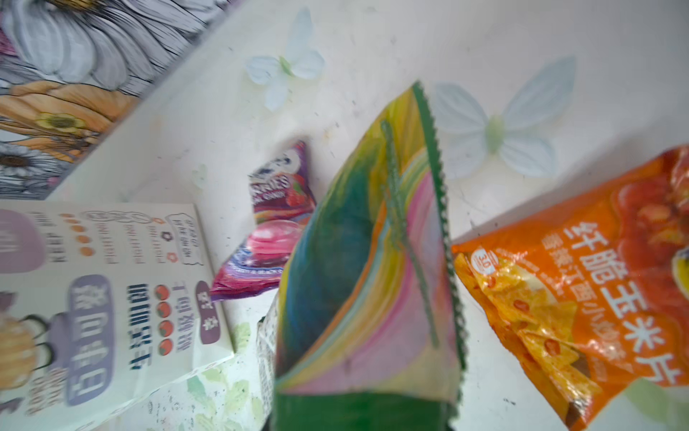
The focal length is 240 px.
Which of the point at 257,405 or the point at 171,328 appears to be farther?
the point at 257,405

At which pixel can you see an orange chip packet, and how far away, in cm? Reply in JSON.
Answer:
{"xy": [578, 280], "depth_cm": 15.2}

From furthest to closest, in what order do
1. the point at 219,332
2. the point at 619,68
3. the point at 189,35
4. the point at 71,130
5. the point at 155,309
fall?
the point at 71,130 > the point at 189,35 > the point at 219,332 > the point at 155,309 > the point at 619,68

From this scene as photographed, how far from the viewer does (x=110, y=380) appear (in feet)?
0.652

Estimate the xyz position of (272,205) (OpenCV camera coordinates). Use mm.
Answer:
(-57, -18, 210)

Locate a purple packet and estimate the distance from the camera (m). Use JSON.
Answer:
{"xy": [276, 223], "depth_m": 0.207}

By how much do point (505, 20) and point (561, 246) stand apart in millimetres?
180

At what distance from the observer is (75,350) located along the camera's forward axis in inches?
7.05

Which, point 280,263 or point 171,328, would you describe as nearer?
point 280,263

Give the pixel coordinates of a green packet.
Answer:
(372, 280)

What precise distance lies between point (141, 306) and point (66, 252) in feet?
0.227

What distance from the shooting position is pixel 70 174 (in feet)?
1.695

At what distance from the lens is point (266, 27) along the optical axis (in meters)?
0.305

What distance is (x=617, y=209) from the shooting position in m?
0.149

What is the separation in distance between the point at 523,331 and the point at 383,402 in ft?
0.533

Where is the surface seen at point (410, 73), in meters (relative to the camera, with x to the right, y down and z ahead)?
(0.071, -0.140, 0.233)

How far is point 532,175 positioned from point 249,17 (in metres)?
0.370

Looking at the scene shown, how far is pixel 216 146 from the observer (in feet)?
1.108

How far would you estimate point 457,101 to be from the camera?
0.217 metres

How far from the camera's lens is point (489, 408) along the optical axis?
0.668ft
